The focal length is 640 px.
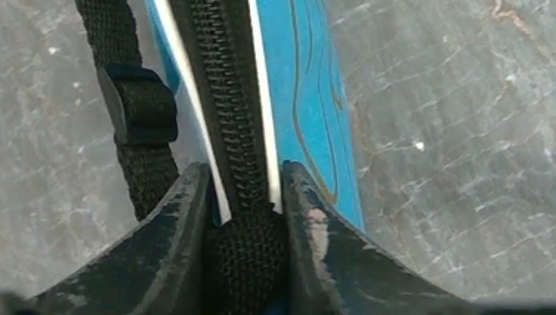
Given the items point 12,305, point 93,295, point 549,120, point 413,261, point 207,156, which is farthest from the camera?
point 413,261

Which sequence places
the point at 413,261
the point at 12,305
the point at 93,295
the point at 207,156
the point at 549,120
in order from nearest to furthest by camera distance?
the point at 12,305, the point at 93,295, the point at 207,156, the point at 549,120, the point at 413,261

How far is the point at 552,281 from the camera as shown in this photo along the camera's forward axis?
348mm

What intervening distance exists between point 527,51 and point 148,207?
0.25 meters

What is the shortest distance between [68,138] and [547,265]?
0.28 meters

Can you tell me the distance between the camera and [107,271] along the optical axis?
8.6 centimetres

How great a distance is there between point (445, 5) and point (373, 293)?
28.4cm

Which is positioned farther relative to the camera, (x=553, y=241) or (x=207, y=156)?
(x=553, y=241)

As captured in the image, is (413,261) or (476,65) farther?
(413,261)

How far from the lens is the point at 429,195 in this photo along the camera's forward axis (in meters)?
0.35

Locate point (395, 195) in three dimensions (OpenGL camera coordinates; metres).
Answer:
(0.064, -0.020, -0.358)

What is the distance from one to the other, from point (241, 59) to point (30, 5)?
30.9cm

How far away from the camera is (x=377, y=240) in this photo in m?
0.36

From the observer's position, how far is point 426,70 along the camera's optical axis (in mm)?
343

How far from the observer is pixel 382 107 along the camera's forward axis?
351 mm

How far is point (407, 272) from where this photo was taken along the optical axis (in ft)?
0.28

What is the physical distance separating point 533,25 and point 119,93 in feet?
0.82

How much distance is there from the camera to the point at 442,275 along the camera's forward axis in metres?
0.36

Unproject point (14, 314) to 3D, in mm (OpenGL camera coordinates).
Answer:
(-14, -8, -34)

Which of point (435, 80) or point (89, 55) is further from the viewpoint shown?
point (89, 55)

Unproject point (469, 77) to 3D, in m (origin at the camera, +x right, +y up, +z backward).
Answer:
(0.101, 0.043, -0.339)

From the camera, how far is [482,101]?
0.34m
